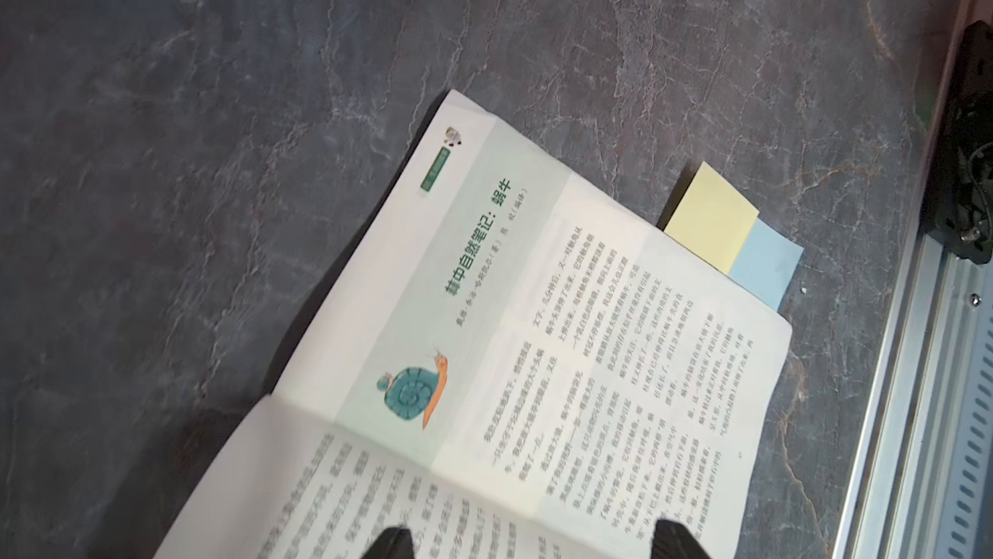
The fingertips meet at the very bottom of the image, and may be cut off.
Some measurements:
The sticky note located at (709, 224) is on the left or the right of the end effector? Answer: Right.
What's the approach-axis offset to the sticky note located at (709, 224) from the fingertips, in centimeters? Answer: 21.5 centimeters.
